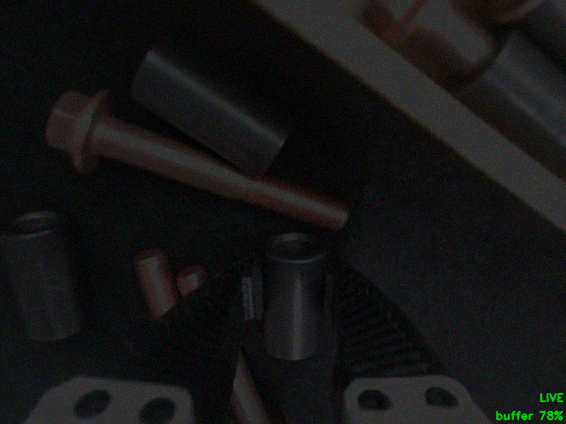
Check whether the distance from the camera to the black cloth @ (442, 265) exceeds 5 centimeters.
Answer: Yes.
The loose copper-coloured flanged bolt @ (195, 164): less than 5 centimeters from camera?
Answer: No.
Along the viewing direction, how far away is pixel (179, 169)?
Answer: Roughly 11.0 centimeters.
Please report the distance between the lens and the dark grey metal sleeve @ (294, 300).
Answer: Roughly 11.2 centimeters.
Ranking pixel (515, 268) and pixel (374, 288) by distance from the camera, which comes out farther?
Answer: Pixel (515, 268).
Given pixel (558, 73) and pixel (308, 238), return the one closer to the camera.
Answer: Pixel (558, 73).
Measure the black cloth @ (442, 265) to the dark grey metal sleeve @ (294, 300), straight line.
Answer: Roughly 5.1 centimeters.
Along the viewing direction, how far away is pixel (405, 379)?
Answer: Roughly 8.1 centimeters.
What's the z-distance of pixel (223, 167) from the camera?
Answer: Roughly 11.1 centimeters.
